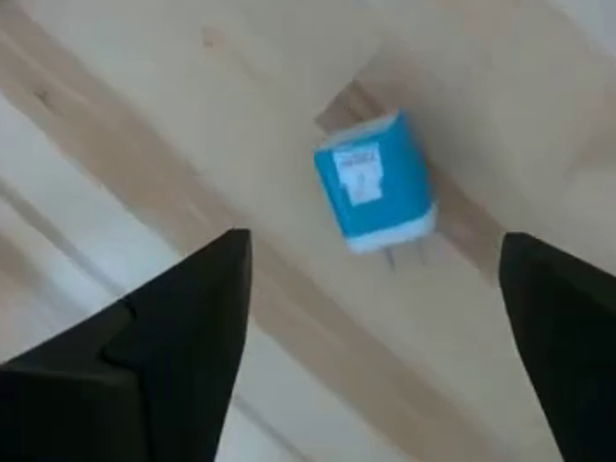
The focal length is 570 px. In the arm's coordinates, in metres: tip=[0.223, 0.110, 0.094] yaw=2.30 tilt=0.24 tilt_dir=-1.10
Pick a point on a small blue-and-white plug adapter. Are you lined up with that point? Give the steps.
Small blue-and-white plug adapter: at (372, 182)
Going straight down, the gripper lands at: (418, 141)
Offset right in the picture ≈ -0.013 m
Offset up in the picture ≈ -0.012 m
Picture right, in the arm's axes = (cos(yaw), sin(yaw)) = (cos(2.30), sin(2.30)) = (-0.666, 0.746)
Picture up, in the arm's axes = (-sin(yaw), cos(yaw)) = (-0.746, -0.666)
Move = offset right × picture right + offset up × picture up = -0.013 × (-0.666, 0.746) + (-0.012) × (-0.746, -0.666) = (0.018, -0.002) m
New position = tip + move = (0.223, 0.110) + (0.018, -0.002) = (0.241, 0.108) m
Distance to move = √(0.018² + (-0.002)²) = 0.018 m
Lined up (within 0.02 m)? 0.018 < 0.02, so yes
